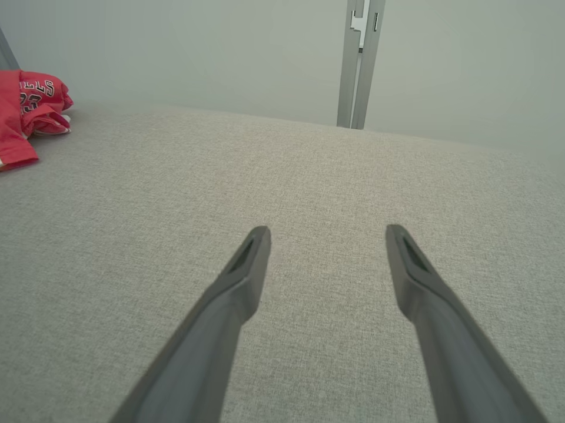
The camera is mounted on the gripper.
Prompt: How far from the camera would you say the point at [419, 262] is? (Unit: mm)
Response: 85 mm

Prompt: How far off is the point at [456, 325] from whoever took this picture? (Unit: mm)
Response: 65 mm

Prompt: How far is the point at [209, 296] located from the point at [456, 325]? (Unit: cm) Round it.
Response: 6 cm

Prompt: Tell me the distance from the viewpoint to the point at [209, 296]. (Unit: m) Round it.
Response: 0.08 m

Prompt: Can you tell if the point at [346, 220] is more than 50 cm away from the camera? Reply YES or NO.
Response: NO

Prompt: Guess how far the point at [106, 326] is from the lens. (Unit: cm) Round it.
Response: 22 cm

